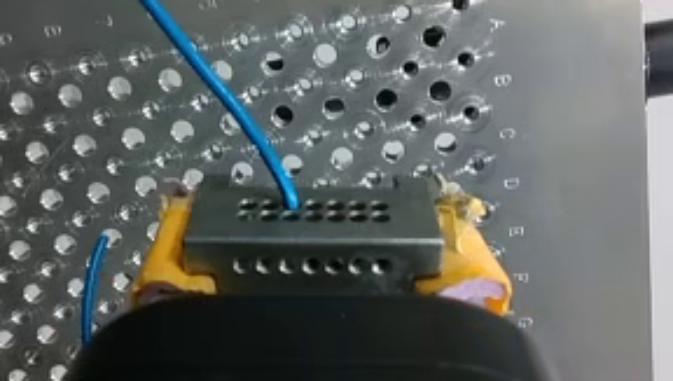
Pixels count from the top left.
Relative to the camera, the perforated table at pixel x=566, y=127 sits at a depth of 11.3 inches.
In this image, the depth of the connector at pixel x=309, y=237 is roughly 4.5 inches.
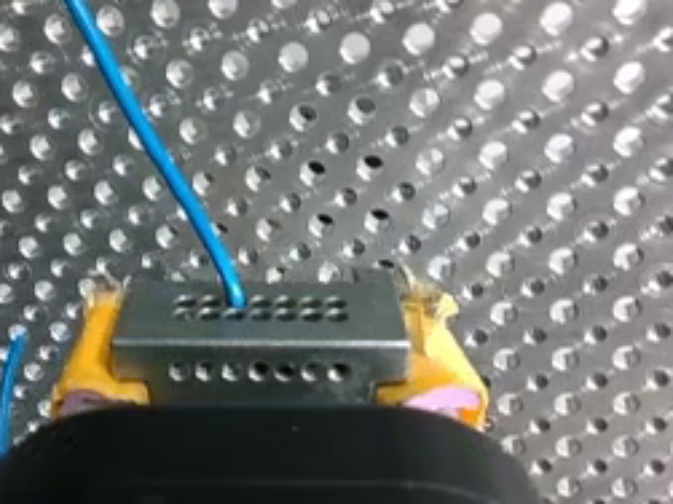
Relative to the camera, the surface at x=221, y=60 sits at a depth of 10.6 inches.
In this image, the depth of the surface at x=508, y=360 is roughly 12.0 inches.
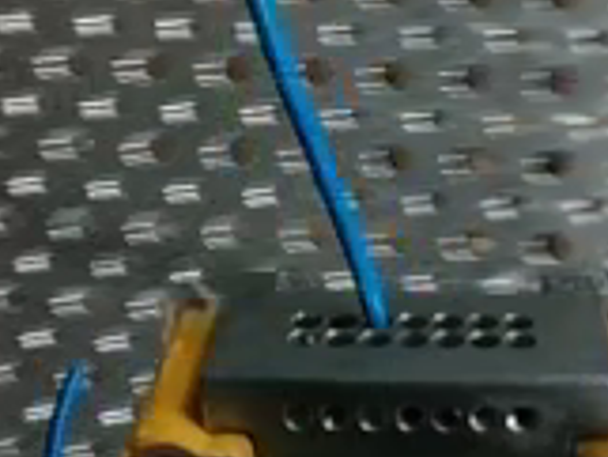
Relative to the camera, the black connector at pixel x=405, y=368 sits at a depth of 4.6 inches.
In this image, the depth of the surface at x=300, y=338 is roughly 4.9 inches.
